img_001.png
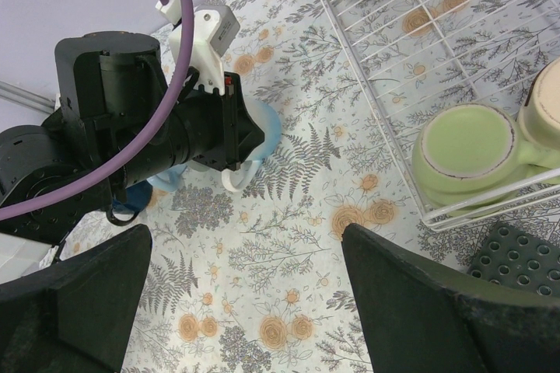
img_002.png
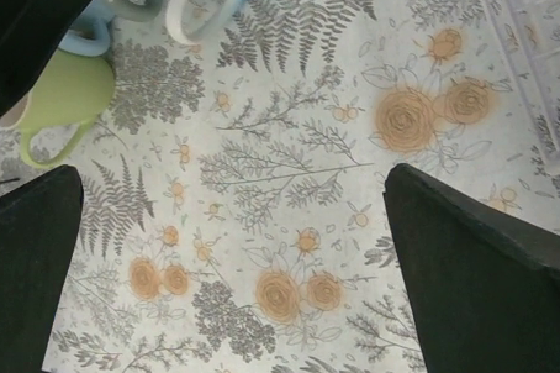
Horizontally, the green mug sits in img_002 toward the left.
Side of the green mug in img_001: right.
